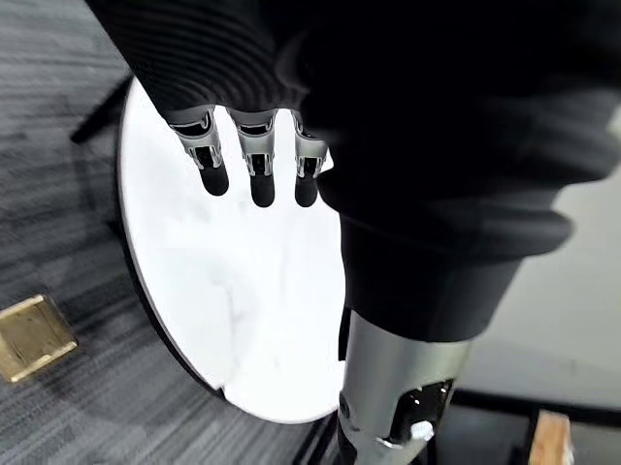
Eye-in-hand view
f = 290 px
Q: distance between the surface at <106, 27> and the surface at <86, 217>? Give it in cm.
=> 71.3
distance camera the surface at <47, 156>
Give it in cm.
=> 58.5
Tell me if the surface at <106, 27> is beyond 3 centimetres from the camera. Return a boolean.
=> True
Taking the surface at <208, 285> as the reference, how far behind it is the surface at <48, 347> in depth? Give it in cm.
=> 21.8
